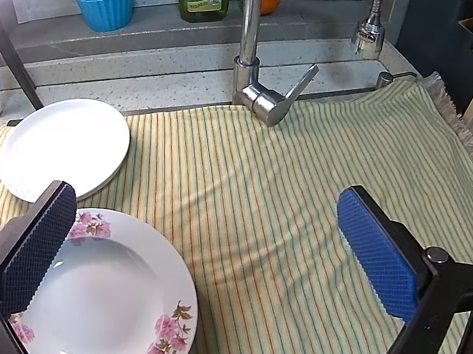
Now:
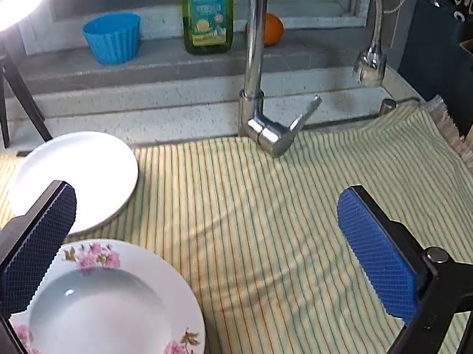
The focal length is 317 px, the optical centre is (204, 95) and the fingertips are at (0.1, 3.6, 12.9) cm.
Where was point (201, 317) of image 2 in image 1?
[193, 290]
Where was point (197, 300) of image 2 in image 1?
[190, 273]
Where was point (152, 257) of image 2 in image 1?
[144, 228]
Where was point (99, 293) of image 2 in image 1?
[90, 264]
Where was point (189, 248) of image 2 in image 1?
[181, 217]
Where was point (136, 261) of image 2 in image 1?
[127, 232]
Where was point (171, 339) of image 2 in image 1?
[162, 313]
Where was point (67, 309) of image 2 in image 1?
[56, 280]
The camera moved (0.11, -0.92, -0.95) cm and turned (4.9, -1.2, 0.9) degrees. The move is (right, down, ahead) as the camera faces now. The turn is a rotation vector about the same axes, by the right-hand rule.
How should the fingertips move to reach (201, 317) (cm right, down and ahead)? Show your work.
In image 1: (193, 290)
Lens distortion: too large to triangulate
Depth ≈ 22.8 cm
Right of the camera ≈ -0.3 cm
Down from the camera ≈ 19.6 cm
Offset = (right, down, depth) − fingertips = (-0.3, 19.6, 22.8) − (0.1, 3.6, 12.9) = (-0.4, 16.0, 9.9) cm
If I closed now, would that point be between the fingertips? no
